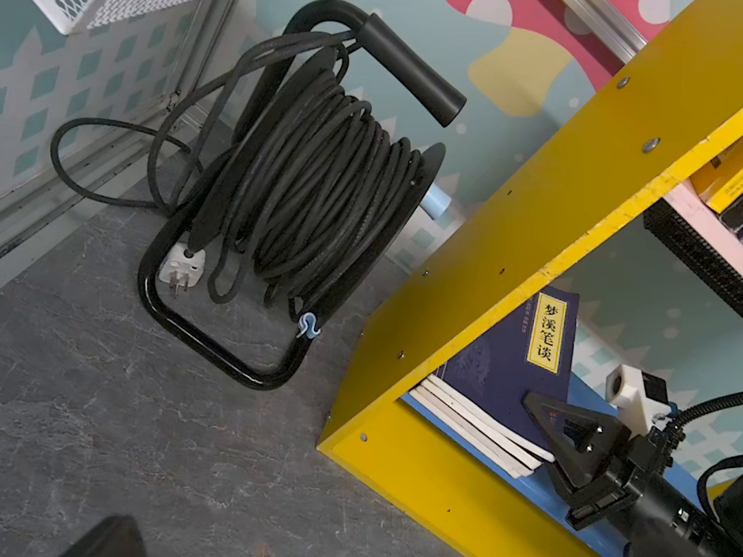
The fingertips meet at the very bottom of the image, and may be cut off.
### Is the yellow label at [543, 351] positioned to the left or right of the gripper in this frame?
Pretty sure it's right.

### Ignoring left-right and up-down, how far ahead of the fingers along the gripper's pointing direction is the yellow label at [543, 351] (centimetres)?
34.2 centimetres forward.

